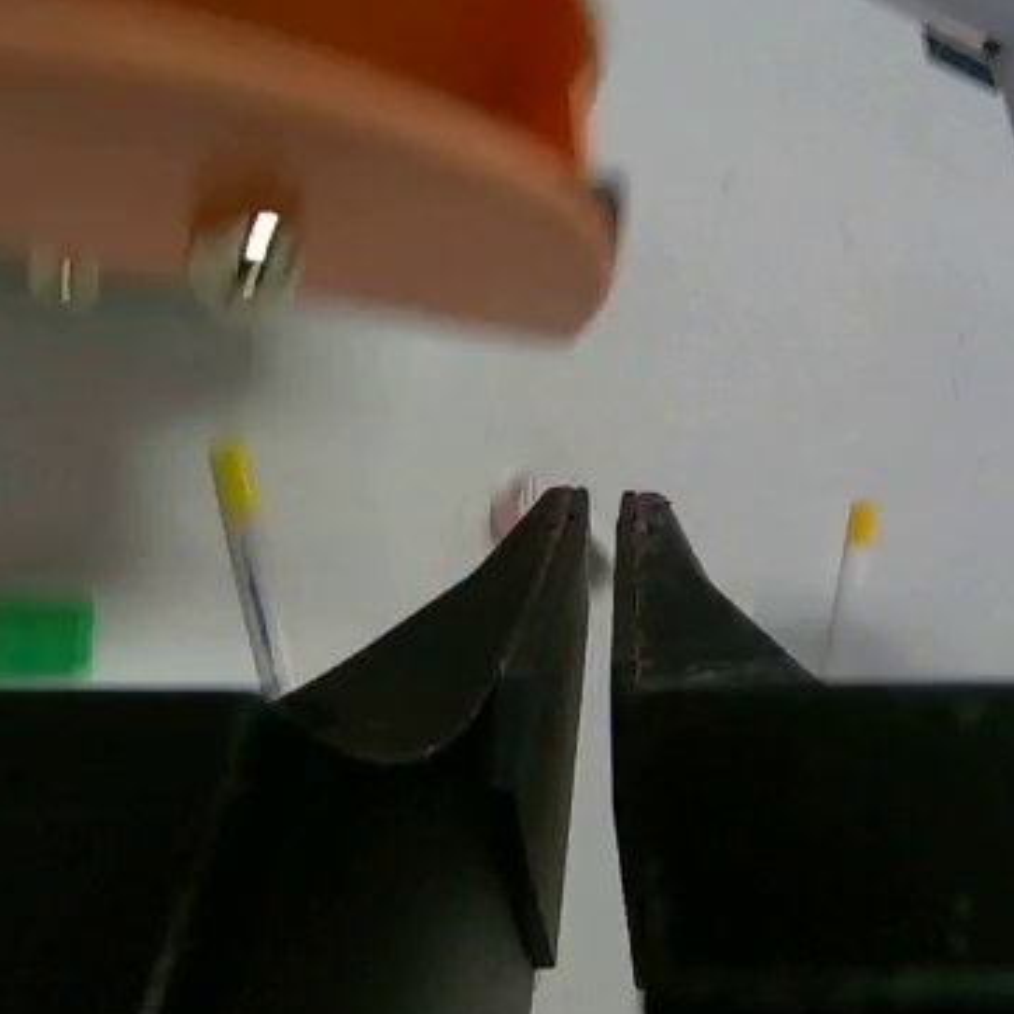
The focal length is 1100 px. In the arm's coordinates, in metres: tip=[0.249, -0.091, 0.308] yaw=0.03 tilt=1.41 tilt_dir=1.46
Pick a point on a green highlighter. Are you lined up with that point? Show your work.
Green highlighter: at (1, 631)
Spot straight below the gripper: (37, 756)
Offset right in the image ≈ -0.022 m
Offset up in the image ≈ 0.034 m
Image right, in the arm's axes = (cos(yaw), sin(yaw)) = (cos(0.03), sin(0.03)) = (1.000, 0.030)
Image up, in the arm's axes = (-sin(yaw), cos(yaw)) = (-0.030, 1.000)
Move = offset right · image right + offset up · image up = -0.022 · (1.000, 0.030) + 0.034 · (-0.030, 1.000) = (-0.023, 0.033) m
New position = tip + move = (0.249, -0.091) + (-0.023, 0.033) = (0.226, -0.058) m
Distance to move = √((-0.023)² + 0.033²) = 0.040 m
Lined up (within 0.02 m)? 0.040 ≥ 0.02, so no
